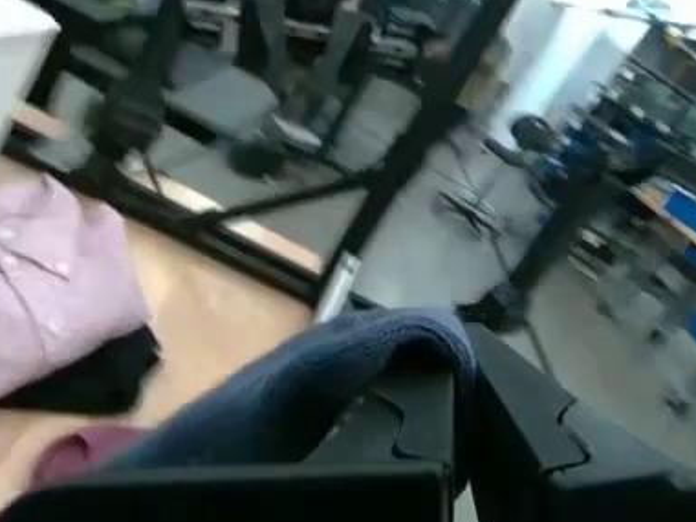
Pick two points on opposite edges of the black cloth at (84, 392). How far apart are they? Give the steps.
Actual size ≈ 5.3 cm
Edge pixels: (70, 365), (97, 415)
Size in pixels = √((97 - 70)² + (415 - 365)²) = 57 px
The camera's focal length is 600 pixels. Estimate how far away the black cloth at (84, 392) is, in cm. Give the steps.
Depth = focal length × actual size / size in pixels = 600 × 5.3 / 57 = 55.8 cm
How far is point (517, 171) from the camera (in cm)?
579.7
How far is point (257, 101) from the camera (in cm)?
147.4
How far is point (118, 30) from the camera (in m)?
1.156
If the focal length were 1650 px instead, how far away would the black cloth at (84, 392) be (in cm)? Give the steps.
Depth = focal length × actual size / size in pixels = 1650 × 5.3 / 57 = 153.4 cm
